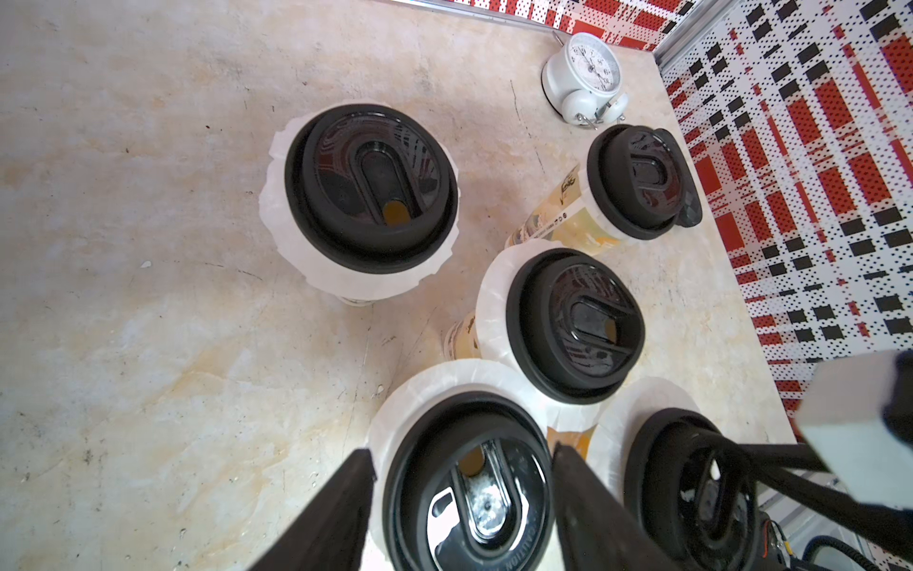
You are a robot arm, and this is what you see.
How far are the pincers' tips from the milk tea cups located at (x=558, y=222)? -> 23.6 cm
For this frame, decide whether the end effector is aligned with the black lid located at (x=470, y=499) to within 3.4 cm. -> nope
The leak-proof paper located at (x=316, y=270) is the target. How far do I shift sideways and vertically to align? -> left by 7.2 cm, up by 2.1 cm
